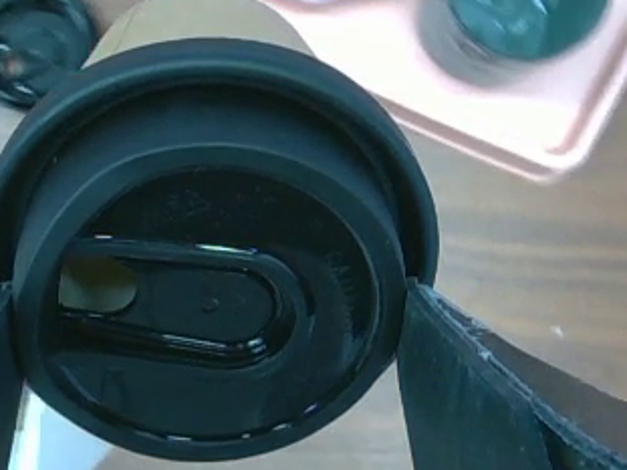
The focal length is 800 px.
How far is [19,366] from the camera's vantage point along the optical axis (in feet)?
0.422

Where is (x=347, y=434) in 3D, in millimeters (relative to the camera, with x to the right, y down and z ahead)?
(21, 131, 540)

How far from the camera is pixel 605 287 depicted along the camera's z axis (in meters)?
0.548

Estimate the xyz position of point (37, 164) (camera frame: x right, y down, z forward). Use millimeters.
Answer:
(-48, -12, 133)

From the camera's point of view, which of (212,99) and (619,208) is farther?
(619,208)

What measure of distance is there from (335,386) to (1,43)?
457mm

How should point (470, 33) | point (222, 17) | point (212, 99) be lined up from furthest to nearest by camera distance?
point (470, 33) > point (222, 17) > point (212, 99)

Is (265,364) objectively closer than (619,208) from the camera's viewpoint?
Yes

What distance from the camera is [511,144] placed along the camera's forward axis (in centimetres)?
50.9

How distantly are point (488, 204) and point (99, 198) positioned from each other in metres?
0.448

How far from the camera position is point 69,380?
0.140 meters

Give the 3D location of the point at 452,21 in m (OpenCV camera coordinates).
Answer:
(0.076, -0.118, 0.442)

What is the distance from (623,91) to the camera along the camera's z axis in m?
0.547

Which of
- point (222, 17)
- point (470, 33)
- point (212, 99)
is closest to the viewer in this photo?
point (212, 99)

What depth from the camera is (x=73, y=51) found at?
52.4cm

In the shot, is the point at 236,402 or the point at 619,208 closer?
the point at 236,402

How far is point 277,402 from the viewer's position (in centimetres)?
15.2

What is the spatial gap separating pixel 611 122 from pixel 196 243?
0.473 m

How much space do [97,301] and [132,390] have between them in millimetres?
18

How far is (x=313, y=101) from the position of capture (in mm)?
133

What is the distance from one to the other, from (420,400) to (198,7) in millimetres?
99

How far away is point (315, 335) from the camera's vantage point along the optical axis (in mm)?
146

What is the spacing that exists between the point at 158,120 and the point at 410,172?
4.6cm
